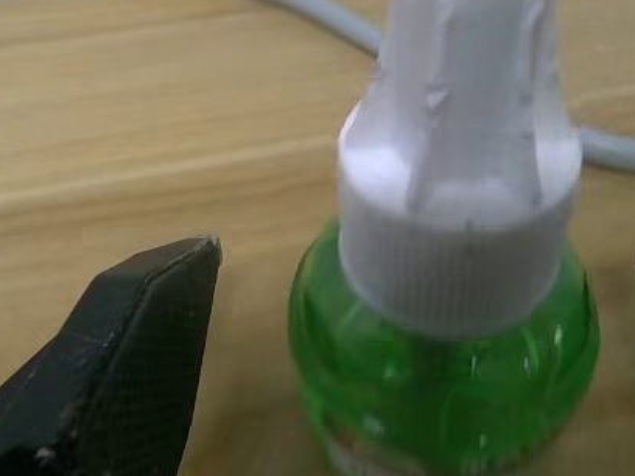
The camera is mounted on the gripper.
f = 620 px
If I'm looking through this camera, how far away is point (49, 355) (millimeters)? 68 millimetres.
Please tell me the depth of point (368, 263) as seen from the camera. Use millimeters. 77 millimetres.
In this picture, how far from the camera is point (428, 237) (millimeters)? 68 millimetres.
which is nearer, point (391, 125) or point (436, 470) Point (391, 125).
